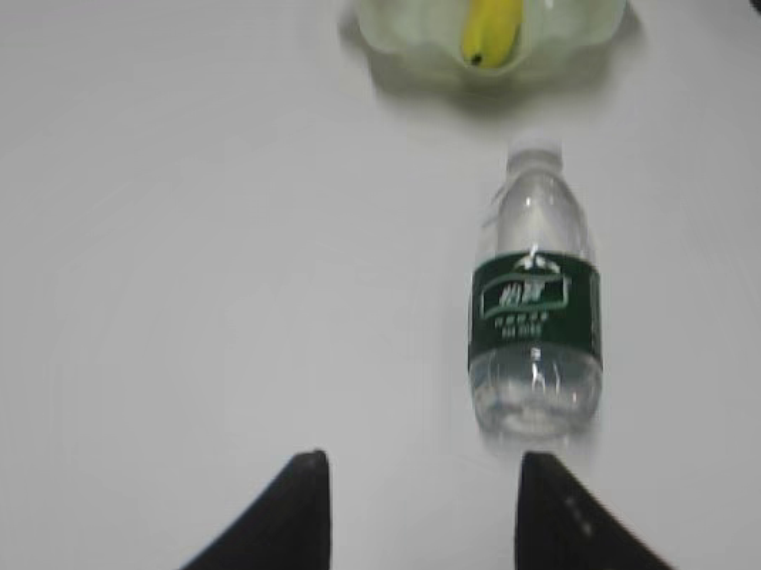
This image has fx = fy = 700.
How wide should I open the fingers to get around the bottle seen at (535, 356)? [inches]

2.5

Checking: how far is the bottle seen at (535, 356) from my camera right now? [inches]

12.8

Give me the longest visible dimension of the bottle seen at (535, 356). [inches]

6.8

